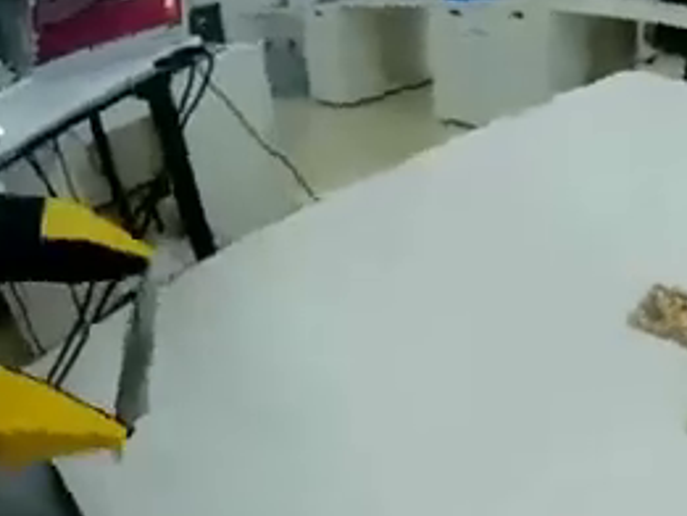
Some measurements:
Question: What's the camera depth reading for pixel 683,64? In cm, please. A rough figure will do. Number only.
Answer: 288

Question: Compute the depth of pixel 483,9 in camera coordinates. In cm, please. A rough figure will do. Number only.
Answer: 268

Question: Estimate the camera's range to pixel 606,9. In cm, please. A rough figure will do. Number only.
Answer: 231

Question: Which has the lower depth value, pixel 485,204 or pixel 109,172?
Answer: pixel 485,204

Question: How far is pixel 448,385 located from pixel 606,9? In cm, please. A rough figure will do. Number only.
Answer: 266

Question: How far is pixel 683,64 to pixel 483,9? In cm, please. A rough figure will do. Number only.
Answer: 139

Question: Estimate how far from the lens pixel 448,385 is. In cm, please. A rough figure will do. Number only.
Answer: 32

